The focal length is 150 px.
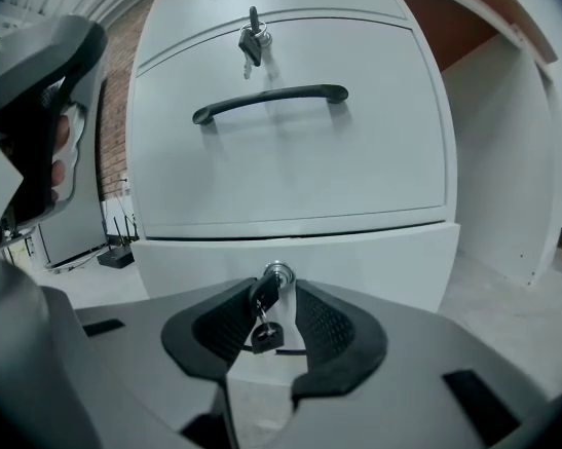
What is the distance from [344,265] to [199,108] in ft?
0.566

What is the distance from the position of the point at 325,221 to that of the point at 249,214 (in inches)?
2.28

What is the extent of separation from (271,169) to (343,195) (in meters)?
0.056

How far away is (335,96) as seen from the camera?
79mm

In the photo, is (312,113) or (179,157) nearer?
(312,113)

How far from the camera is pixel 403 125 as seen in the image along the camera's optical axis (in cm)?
8.6

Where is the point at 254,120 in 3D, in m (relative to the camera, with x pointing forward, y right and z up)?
(0.099, -0.020, 0.076)

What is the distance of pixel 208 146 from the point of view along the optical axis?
0.354 feet

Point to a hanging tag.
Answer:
(267,336)

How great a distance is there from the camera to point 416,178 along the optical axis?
3.75 inches

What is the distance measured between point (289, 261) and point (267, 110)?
0.372 ft

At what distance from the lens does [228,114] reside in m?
0.099

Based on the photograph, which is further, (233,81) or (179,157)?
(179,157)

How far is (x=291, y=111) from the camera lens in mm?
94

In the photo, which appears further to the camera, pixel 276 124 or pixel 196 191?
pixel 196 191

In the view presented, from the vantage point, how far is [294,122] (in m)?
0.096

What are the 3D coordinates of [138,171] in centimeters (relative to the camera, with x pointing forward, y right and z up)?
(12.2, -15.1, 5.2)

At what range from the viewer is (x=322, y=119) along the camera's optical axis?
0.306 ft
